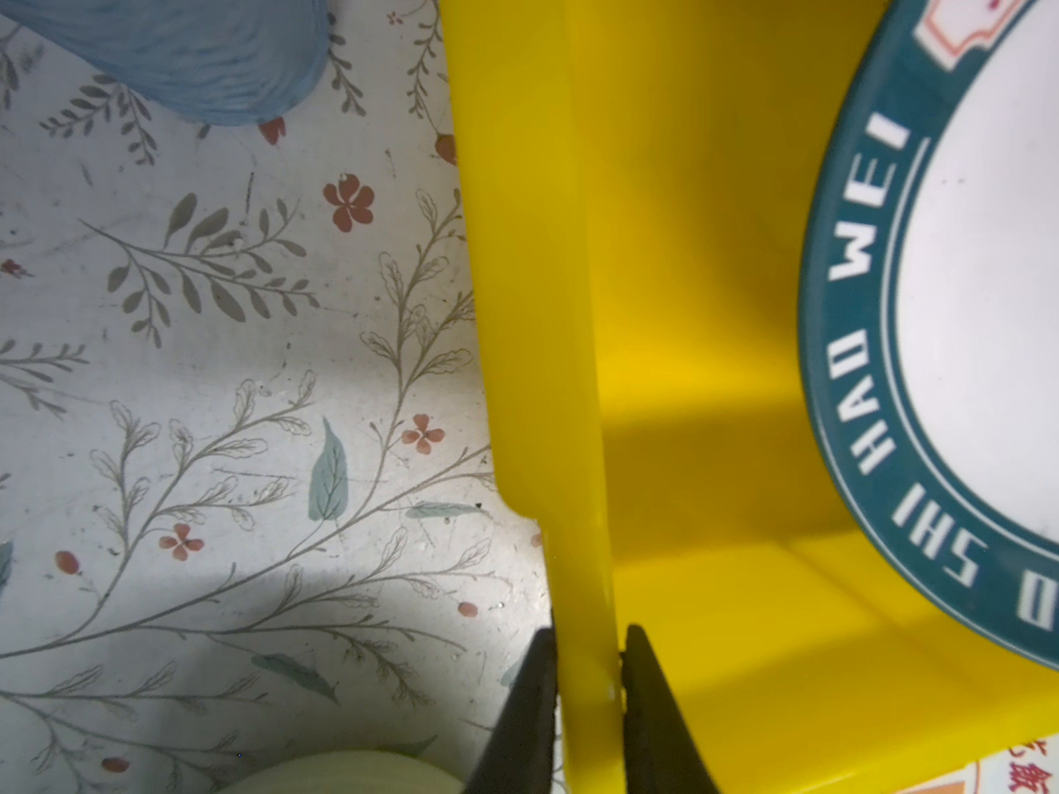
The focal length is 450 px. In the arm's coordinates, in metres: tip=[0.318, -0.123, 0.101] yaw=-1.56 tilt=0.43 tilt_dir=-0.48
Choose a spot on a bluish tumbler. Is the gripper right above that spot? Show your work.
Bluish tumbler: at (226, 61)
Spot straight below the gripper: (583, 655)
Offset right in the image ≈ -0.083 m
Offset up in the image ≈ 0.129 m
Image right, in the arm's axes = (cos(yaw), sin(yaw)) = (cos(-1.56), sin(-1.56)) = (0.011, -1.000)
Image up, in the arm's axes = (-sin(yaw), cos(yaw)) = (1.000, 0.011)
Move = offset right × image right + offset up × image up = -0.083 × (0.011, -1.000) + 0.129 × (1.000, 0.011) = (0.128, 0.084) m
Target = tip + move = (0.318, -0.123) + (0.128, 0.084) = (0.446, -0.039) m
Distance to move = √(0.128² + 0.084²) = 0.153 m
Lined up (within 0.02 m)? 0.153 ≥ 0.02, so no
